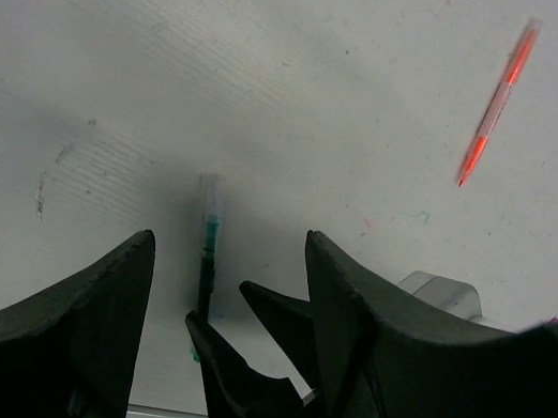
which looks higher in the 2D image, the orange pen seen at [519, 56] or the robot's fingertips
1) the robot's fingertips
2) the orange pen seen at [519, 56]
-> 2) the orange pen seen at [519, 56]
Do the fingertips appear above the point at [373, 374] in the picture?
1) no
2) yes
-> 2) yes
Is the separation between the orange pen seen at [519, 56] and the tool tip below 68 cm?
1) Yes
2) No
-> 1) Yes
